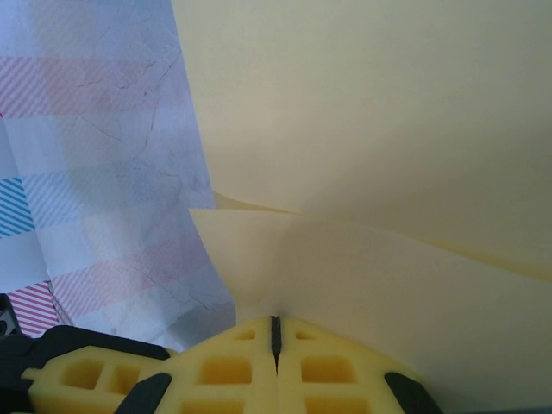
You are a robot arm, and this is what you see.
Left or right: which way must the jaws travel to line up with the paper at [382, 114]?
Right
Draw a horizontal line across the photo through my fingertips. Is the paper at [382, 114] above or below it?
Above
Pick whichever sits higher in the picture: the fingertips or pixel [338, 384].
The fingertips
